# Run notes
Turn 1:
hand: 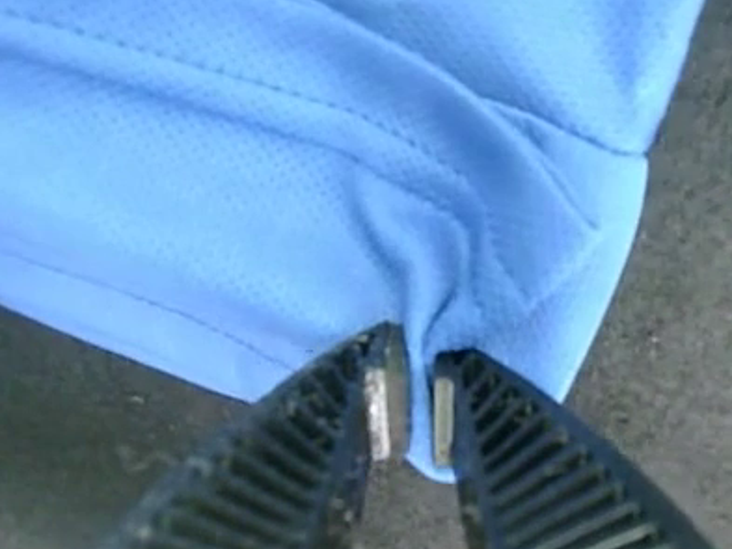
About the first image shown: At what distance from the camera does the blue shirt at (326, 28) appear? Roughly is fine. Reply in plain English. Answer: Approximately 5in.
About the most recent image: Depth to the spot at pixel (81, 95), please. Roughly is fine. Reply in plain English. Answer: Looks like 6in.
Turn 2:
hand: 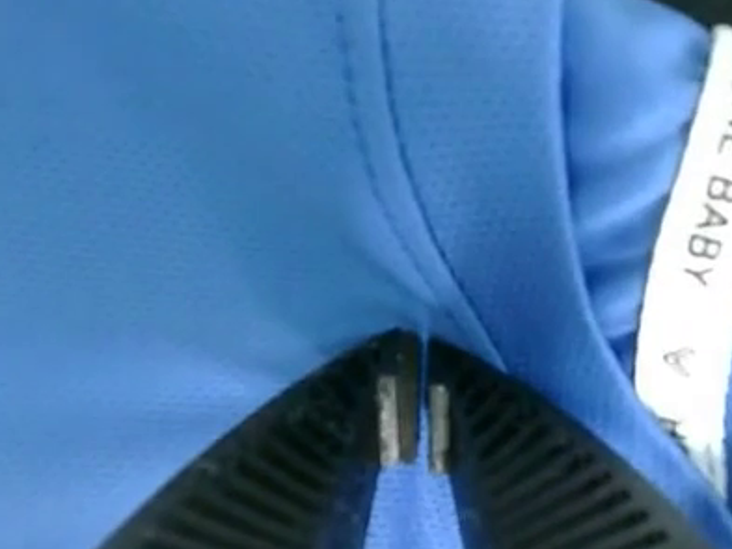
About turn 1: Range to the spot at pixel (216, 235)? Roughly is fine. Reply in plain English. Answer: I'd estimate 6in.
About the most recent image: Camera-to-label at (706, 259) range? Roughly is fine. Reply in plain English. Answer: Depth: 4in.
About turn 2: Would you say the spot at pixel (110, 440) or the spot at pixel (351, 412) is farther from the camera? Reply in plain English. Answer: My answer is the spot at pixel (110, 440).
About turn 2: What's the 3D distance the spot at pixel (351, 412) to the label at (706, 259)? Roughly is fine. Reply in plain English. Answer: It comes to 2in.
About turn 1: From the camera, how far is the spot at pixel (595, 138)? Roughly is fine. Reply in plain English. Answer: It's roughly 5in from the lens.
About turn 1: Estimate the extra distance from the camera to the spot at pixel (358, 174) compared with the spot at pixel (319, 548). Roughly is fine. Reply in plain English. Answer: Something like 2in.
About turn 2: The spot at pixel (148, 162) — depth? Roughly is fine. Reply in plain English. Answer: Roughly 5in from the viewpoint.
